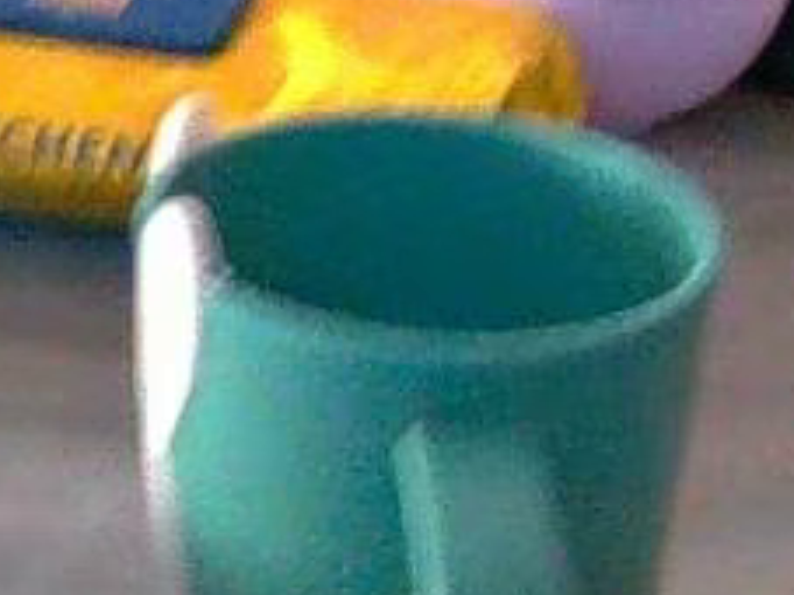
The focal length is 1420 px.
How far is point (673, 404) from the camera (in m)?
0.18
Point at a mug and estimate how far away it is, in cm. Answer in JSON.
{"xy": [410, 428], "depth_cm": 16.7}
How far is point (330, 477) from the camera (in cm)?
17.2
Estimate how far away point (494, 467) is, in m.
0.17
